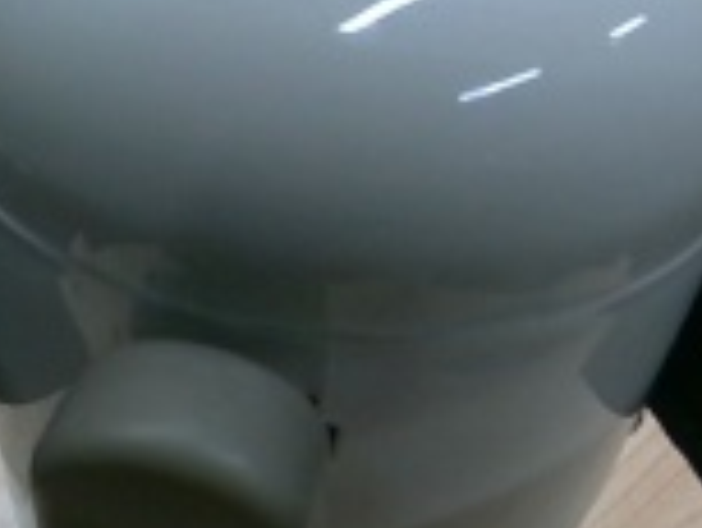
Prompt: which is nearer, the spot at <451, 218> or the spot at <653, 429>
Answer in a sentence.
Response: That's the spot at <451, 218>.

Prompt: Tell me how far into the scene the spot at <107, 227> sits, measured from the camera. Tell me briefly.
Response: About 0.058 m from the camera.

Prompt: What is the depth value of the spot at <208, 66>? Tell me briefly.
Response: Approximately 0.054 m.

Prompt: If I'm looking through this camera, how far away is the spot at <130, 57>? Tell me briefly.
Response: 0.055 m, roughly.

Prompt: Estimate how far the spot at <208, 66> lies from the spot at <360, 236> in the physical scene. Tell me briefly.
Response: Just about 0.013 m.

Prompt: What's the depth to the spot at <282, 135>? Tell me briefly.
Response: Roughly 0.055 m.

Prompt: What distance is there between the spot at <282, 135> and the spot at <107, 227>? Tell me briefly.
Response: Somewhere around 0.012 m.

